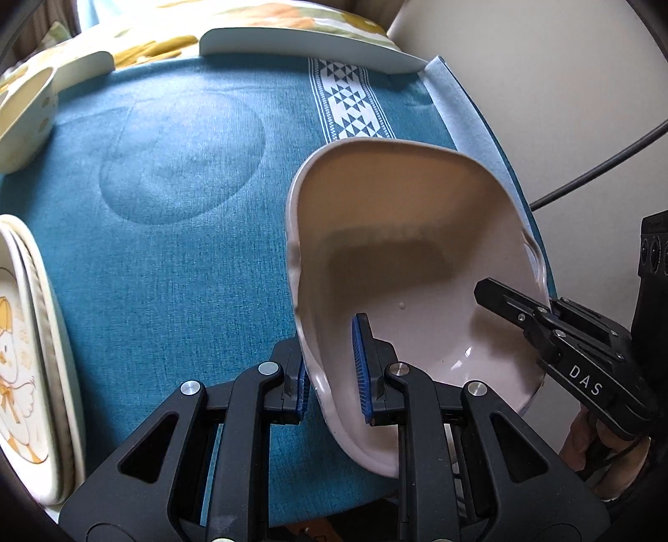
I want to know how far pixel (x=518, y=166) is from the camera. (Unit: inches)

I'd say 20.3 inches.

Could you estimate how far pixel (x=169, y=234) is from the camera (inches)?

5.1 inches, roughly.

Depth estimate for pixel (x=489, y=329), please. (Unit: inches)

Estimated at 5.7 inches.

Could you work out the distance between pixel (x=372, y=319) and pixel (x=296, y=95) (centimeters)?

Around 19.7 centimeters.

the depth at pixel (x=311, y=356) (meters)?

About 0.074 meters.

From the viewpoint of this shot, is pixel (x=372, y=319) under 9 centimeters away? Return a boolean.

False

